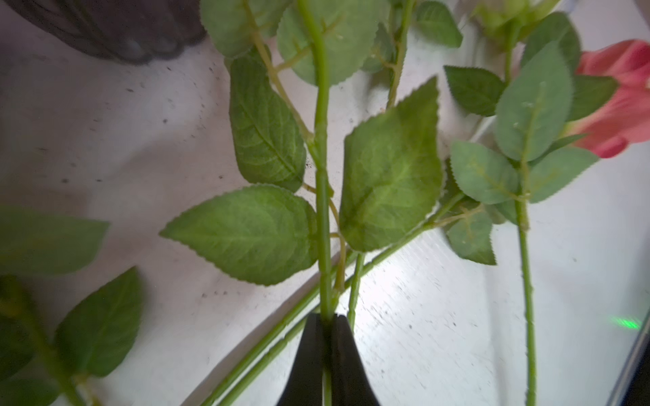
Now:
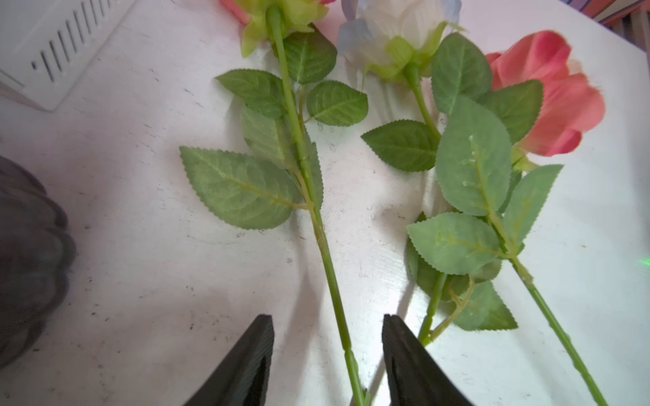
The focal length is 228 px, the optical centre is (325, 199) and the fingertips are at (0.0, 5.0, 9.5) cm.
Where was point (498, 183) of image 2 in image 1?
[541, 139]
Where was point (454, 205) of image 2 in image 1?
[497, 141]
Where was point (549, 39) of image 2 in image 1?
[644, 51]
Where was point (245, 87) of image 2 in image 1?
out of view
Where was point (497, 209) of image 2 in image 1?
[530, 160]
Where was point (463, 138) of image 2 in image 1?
[536, 81]
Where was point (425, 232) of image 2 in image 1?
[464, 150]
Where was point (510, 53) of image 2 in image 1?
[604, 52]
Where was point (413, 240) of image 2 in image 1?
[452, 153]
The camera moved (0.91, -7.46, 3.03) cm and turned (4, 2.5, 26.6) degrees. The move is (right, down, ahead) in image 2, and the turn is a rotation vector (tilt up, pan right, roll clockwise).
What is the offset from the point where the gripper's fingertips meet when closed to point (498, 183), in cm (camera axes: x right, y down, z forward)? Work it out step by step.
Match in image 1: (541, 139)
Lens distortion: small
With the camera's turn undone = (541, 139) rotated by (-4, -2.5, -26.6) degrees = (475, 75)
Shift in y = 75 - 183 = -108 px
Pixels from centre = 75 - 199 = -124 px
Depth = (focal length * move down - pixels from centre * move ahead) / shift = (228 * (-7.46) - (-124) * 3.03) / (-108) = (-1700.88 - (-375.72)) / (-108) = -1325.16 / (-108) = 12.3 cm
Right of the camera = (x - centre x) * depth / focal length = (498 - 325) * 12.3 / 228 = 9.3 cm
Down from the camera = (y - centre y) * depth / focal length = (183 - 199) * 12.3 / 228 = -0.9 cm
Offset = (right, down, depth) - fingertips = (9.3, -0.9, 12.3) - (0.0, 5.0, 9.5) = (9.3, -5.9, 2.8) cm
Between the fingers? no
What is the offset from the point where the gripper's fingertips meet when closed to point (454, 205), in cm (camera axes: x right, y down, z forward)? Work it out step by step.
Match in image 1: (497, 141)
Lens distortion: small
With the camera's turn undone = (497, 141) rotated by (-4, -2.5, -26.6) degrees = (440, 94)
Shift in y = 94 - 205 = -111 px
Pixels from centre = 94 - 199 = -105 px
Depth = (focal length * move down - pixels from centre * move ahead) / shift = (228 * (-7.46) - (-105) * 3.03) / (-111) = (-1700.88 - (-318.15)) / (-111) = -1382.73 / (-111) = 12.5 cm
Right of the camera = (x - centre x) * depth / focal length = (454 - 325) * 12.5 / 228 = 7.1 cm
Down from the camera = (y - centre y) * depth / focal length = (205 - 199) * 12.5 / 228 = 0.3 cm
Offset = (right, down, depth) - fingertips = (7.1, 0.3, 12.5) - (0.0, 5.0, 9.5) = (7.1, -4.7, 3.0) cm
Between the fingers? no
